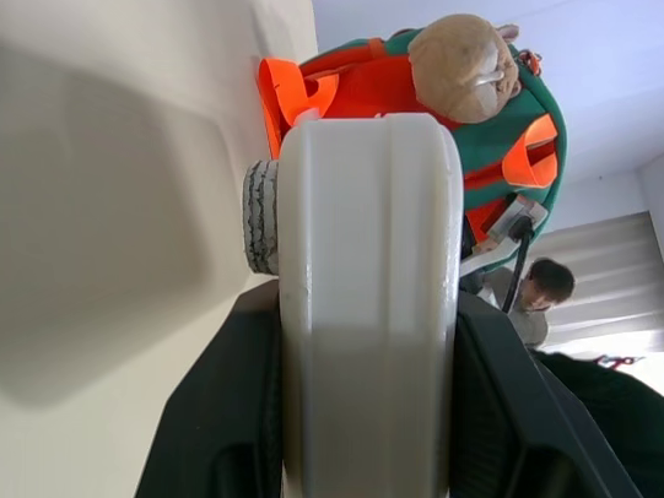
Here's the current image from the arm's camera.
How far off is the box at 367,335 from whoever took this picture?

Somewhere near 7.1 centimeters.

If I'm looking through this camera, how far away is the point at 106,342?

14.1 centimeters.

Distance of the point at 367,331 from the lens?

Approximately 7.1 centimeters.

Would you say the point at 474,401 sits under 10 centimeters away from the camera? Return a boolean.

true

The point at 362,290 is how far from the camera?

The camera is 7.1 centimeters from the point at 362,290.

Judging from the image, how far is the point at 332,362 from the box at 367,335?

It comes to 0.7 centimeters.

